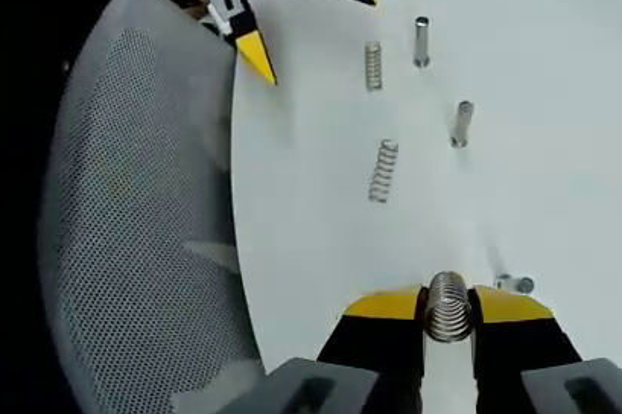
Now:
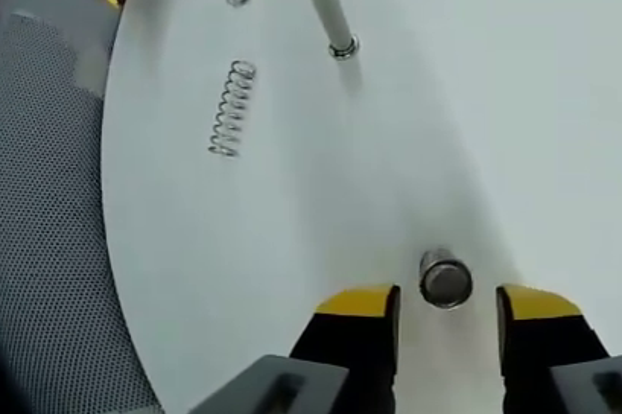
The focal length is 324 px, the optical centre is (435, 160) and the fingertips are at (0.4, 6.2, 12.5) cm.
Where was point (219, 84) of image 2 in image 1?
[368, 152]
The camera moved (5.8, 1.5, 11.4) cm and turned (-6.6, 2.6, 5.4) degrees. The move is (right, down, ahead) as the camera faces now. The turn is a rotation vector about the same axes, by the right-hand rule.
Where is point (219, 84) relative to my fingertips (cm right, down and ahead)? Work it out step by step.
Match in image 1: (368, 152)
Lens distortion: too large to triangulate
Estimated depth ≈ 16.1 cm
Right of the camera ≈ -13.1 cm
Down from the camera ≈ -4.6 cm
Offset = (right, down, depth) − fingertips = (-13.1, -4.6, 16.1) − (0.4, 6.2, 12.5) = (-13.5, -10.8, 3.6) cm
Would the fingertips close on that exact spot? no
